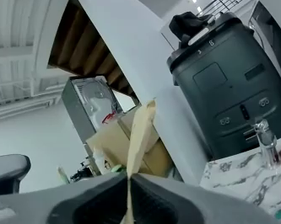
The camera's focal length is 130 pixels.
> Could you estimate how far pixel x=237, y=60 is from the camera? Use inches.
22.0 inches
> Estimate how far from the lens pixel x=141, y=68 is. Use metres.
0.910 metres
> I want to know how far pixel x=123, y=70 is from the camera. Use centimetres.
88.1 centimetres
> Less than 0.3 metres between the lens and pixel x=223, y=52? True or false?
false
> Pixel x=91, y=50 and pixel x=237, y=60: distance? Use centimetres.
211.8 centimetres
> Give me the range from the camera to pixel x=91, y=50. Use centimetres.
198.2 centimetres
